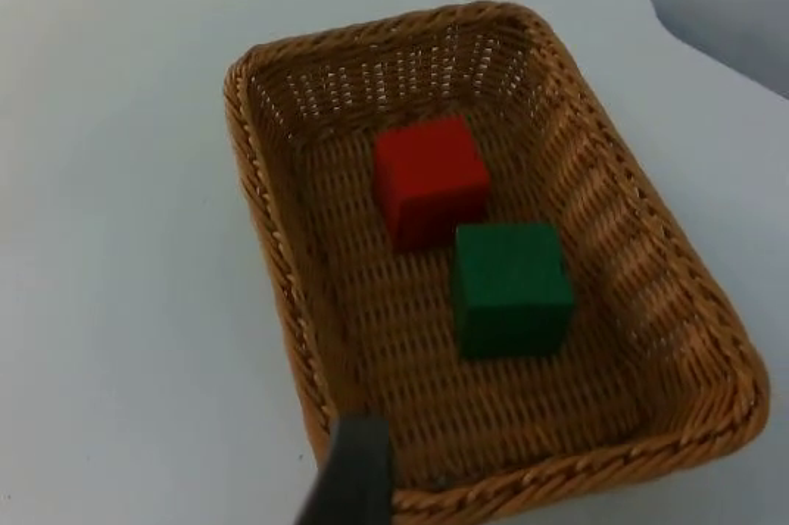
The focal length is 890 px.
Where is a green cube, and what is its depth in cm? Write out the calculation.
Pixel: (512, 296)
Opposite edges: (507, 225), (516, 356)
Apparent size = √((516 - 507)² + (356 - 225)²) = 131 px
Actual size ≈ 6.5 cm
Distance = focal length × actual size / apparent size = 890 × 6.5 / 131 = 44.2 cm
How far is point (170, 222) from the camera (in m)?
0.527
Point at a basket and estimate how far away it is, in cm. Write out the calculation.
Pixel: (652, 391)
Opposite edges: (279, 308), (665, 207)
Apparent size = √((665 - 279)² + (308 - 207)²) = 399 px
Actual size ≈ 19.4 cm
Distance = focal length × actual size / apparent size = 890 × 19.4 / 399 = 43.3 cm
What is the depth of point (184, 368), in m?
0.468
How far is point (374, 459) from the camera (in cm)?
10.2
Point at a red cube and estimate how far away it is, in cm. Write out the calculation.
Pixel: (430, 172)
Opposite edges: (418, 125), (445, 244)
Apparent size = √((445 - 418)² + (244 - 125)²) = 122 px
Actual size ≈ 6.6 cm
Distance = focal length × actual size / apparent size = 890 × 6.6 / 122 = 48.1 cm
